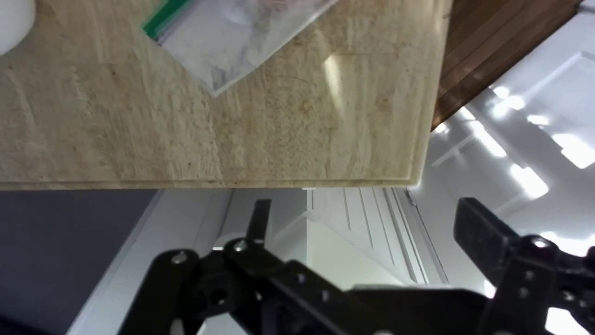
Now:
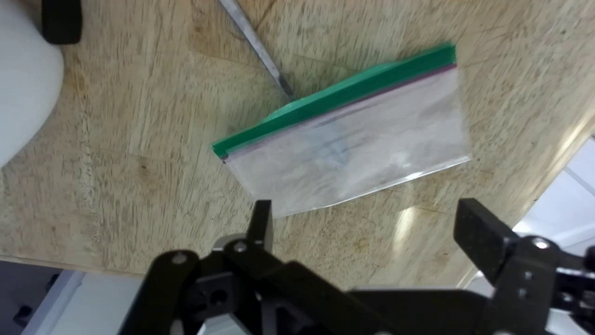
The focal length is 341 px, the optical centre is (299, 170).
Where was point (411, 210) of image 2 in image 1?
[332, 59]
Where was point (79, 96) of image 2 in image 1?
[53, 23]
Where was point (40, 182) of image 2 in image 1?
[53, 106]
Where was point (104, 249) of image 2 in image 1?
[113, 160]
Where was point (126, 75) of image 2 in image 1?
out of view
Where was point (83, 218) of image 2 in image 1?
[90, 133]
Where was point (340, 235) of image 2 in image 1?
[284, 102]
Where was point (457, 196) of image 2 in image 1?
[365, 32]
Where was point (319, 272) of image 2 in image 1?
[283, 147]
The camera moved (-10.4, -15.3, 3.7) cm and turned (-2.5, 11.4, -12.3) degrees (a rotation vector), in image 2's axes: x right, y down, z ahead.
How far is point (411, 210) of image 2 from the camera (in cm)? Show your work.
Match in image 1: (332, 59)
Lens distortion: small
Without the rotation = (332, 59) rotated by (2.5, -11.4, 12.3) degrees = (289, 46)
Disparity in y = 46 - 210 = -164 px
Pixels from centre = 46 - 170 = -124 px
Depth = (focal length * move down - pixels from centre * move ahead) / disparity = (341 * (-15.3) - (-124) * 3.7) / (-164) = (-5217.3 - (-458.8)) / (-164) = -4758.5 / (-164) = 29.0 cm
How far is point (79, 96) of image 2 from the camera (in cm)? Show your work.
Match in image 1: (53, 23)
Lens distortion: small
Without the rotation = (53, 23) rotated by (2.5, -11.4, 12.3) degrees = (-27, -92)
Disparity in y = -92 - 96 = -188 px
Pixels from centre = -92 - 170 = -262 px
Depth = (focal length * move down - pixels from centre * move ahead) / disparity = (341 * (-15.3) - (-262) * 3.7) / (-188) = (-5217.3 - (-969.4)) / (-188) = -4247.9 / (-188) = 22.6 cm
